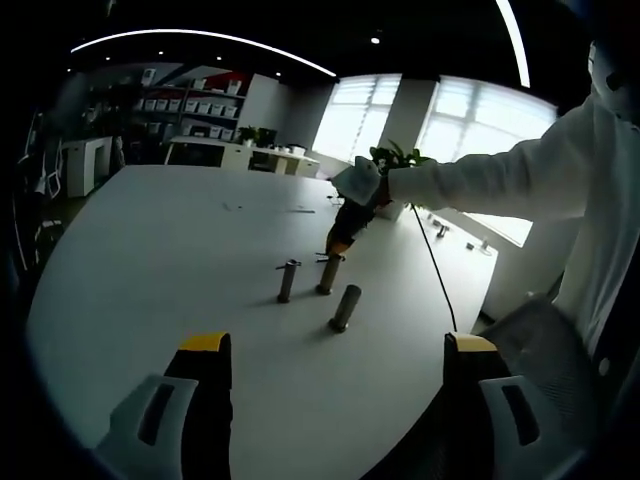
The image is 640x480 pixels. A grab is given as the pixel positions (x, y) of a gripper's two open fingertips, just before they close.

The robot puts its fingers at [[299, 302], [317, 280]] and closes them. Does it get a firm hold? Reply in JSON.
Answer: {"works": false, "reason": "misses"}

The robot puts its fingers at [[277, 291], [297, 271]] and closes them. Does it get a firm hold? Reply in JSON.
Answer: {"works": true}

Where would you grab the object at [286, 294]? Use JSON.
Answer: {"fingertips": [[279, 274], [299, 287]]}

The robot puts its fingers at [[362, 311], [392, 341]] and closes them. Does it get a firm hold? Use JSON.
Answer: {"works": false, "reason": "misses"}

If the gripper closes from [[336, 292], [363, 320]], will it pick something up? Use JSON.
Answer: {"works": true}

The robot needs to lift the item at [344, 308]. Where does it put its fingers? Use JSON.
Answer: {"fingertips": [[334, 299], [358, 315]]}

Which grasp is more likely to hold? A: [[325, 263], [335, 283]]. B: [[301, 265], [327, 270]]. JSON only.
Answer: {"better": "A", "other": "finger_hits_object"}

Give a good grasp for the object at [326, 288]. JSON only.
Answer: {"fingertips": [[319, 268], [344, 277]]}

